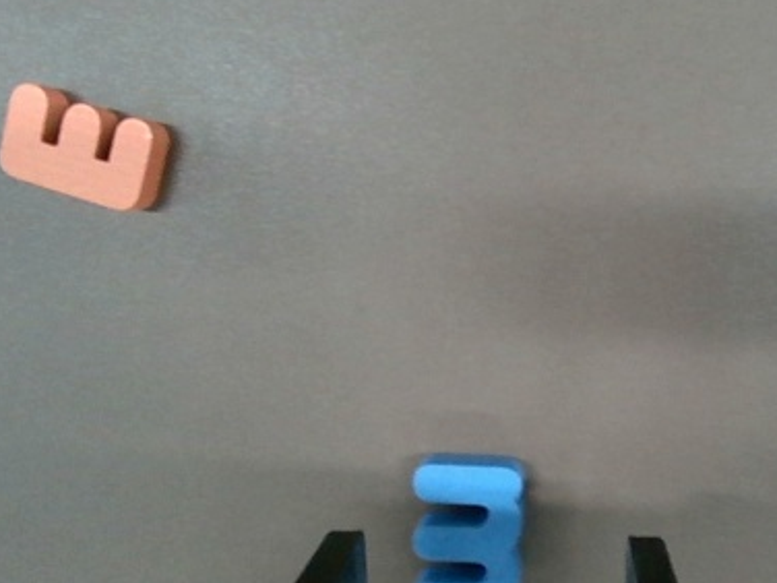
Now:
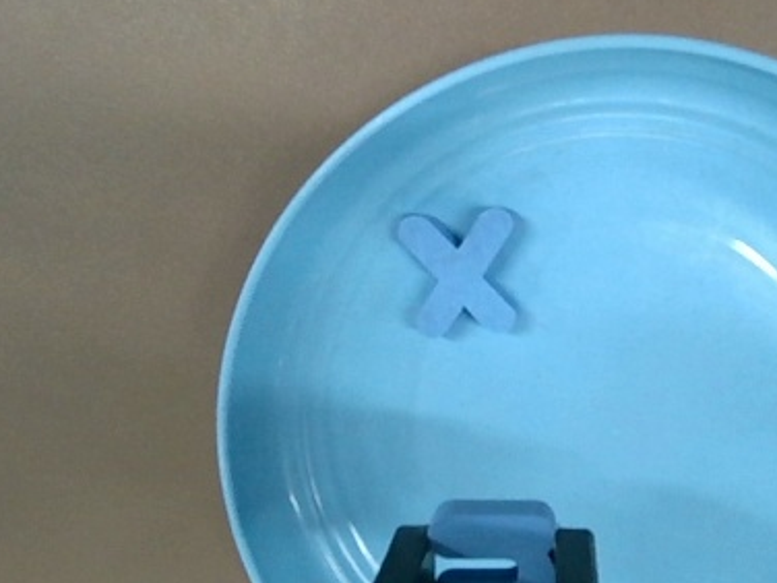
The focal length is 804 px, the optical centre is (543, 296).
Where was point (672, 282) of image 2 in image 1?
out of view
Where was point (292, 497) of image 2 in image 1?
out of view
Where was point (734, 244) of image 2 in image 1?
out of view
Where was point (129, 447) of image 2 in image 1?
out of view
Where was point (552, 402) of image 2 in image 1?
out of view
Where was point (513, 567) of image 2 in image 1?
moved
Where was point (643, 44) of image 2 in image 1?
out of view
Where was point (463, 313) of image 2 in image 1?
out of view
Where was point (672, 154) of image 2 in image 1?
out of view
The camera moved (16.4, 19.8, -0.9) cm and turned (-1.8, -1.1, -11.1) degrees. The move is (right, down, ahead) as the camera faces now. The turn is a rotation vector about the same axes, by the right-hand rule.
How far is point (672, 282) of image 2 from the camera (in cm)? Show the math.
In image 1: out of view, so can't triangulate
Depth by eye ≈ 20.6 cm
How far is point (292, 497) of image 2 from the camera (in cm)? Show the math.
In image 1: out of view, so can't triangulate
Depth by eye ≈ 21.0 cm
